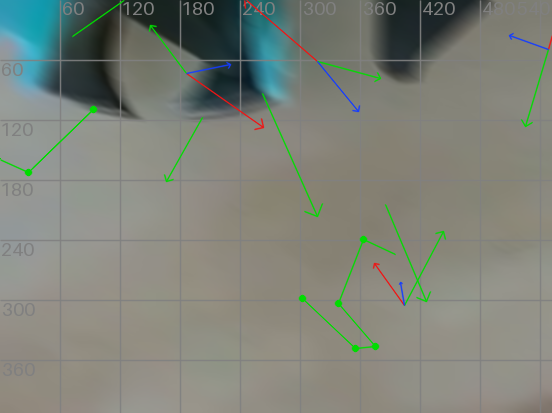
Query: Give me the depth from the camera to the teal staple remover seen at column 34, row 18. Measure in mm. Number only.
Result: 133
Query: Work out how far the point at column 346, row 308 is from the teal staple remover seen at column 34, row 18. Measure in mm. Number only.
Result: 81
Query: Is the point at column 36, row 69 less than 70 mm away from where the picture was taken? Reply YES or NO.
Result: NO
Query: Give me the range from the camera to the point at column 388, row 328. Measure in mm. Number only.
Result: 147
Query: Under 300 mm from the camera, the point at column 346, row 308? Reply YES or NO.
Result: YES
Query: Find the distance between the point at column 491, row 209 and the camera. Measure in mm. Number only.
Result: 139
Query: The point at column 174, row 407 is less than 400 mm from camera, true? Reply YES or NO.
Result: YES
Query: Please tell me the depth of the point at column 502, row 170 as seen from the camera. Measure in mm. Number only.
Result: 137
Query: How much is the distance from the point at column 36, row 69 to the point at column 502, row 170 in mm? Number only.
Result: 91
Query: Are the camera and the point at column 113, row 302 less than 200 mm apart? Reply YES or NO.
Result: YES
